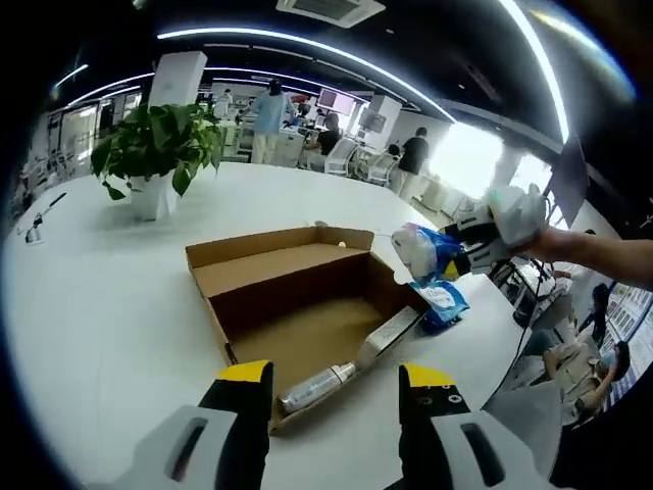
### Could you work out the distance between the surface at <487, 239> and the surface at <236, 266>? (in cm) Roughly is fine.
38 cm

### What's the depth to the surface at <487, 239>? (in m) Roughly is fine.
0.26 m

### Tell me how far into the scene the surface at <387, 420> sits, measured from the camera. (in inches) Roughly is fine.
9 in

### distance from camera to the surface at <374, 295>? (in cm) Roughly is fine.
40 cm

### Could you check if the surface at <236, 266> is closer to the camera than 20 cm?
No

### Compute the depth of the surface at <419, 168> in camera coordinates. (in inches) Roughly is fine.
114 in

